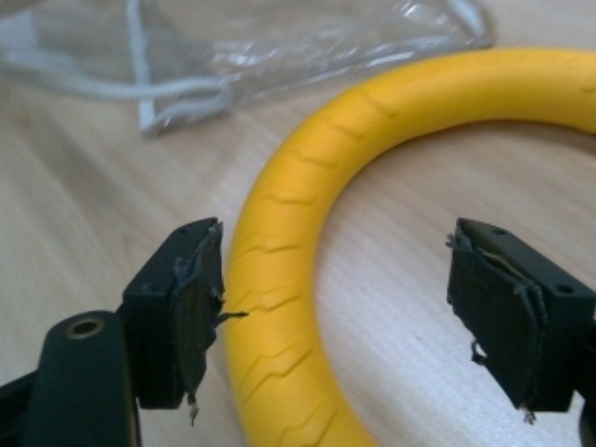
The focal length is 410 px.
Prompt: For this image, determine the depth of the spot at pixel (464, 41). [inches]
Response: 10.9 inches

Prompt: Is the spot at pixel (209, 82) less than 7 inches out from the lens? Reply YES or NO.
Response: NO

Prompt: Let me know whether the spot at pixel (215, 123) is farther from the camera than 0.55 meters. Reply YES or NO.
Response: NO

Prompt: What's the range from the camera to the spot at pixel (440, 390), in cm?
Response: 17.9 centimeters

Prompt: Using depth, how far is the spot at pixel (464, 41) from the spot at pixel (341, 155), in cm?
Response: 14.8 centimeters

